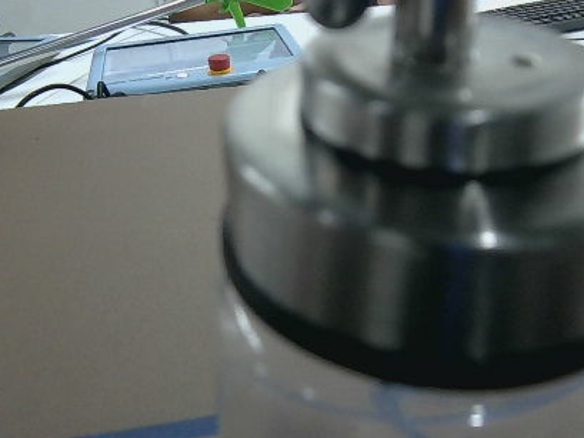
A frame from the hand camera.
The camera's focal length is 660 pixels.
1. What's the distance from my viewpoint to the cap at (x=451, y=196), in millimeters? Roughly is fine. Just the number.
264
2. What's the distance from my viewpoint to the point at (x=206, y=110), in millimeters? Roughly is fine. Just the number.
566
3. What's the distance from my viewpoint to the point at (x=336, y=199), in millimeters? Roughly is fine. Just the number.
264
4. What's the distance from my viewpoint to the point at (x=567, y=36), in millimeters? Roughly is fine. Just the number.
1007
